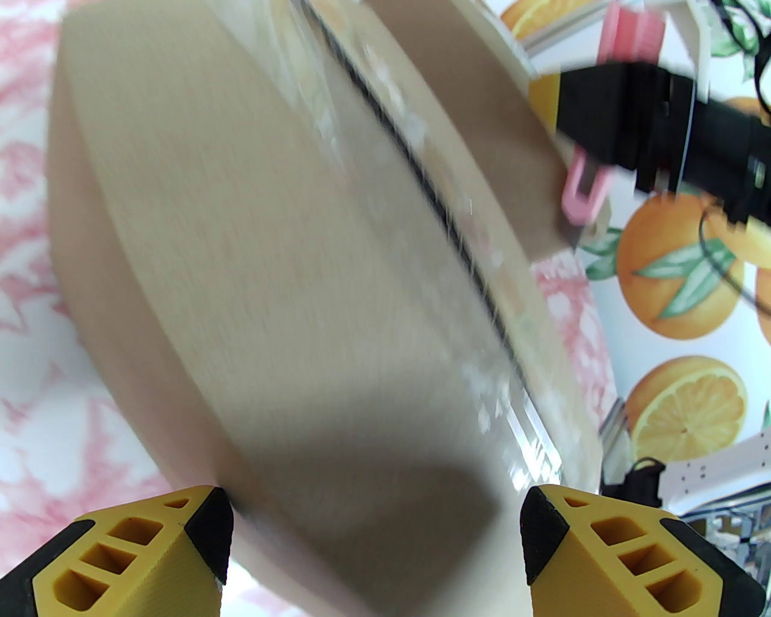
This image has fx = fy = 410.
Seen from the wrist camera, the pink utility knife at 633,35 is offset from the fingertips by 142 mm to the right.
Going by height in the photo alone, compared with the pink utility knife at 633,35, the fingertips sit lower.
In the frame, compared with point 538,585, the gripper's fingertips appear higher.
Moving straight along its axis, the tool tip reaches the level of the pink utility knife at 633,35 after 115 mm.
